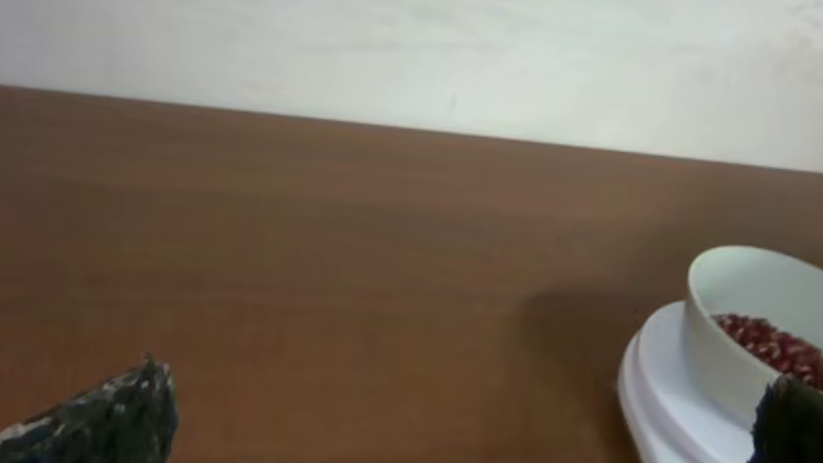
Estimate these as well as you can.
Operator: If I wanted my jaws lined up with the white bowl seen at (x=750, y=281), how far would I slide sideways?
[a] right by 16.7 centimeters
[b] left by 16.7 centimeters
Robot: a
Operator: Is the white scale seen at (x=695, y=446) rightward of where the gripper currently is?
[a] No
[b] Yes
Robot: b
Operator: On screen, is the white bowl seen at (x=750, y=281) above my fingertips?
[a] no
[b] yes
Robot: b
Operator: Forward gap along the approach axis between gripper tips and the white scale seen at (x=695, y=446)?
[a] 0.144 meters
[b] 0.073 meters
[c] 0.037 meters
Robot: a
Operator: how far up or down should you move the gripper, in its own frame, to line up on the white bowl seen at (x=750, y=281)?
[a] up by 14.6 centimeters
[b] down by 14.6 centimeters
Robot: b
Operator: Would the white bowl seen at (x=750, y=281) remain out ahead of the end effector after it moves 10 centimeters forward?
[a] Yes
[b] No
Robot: a
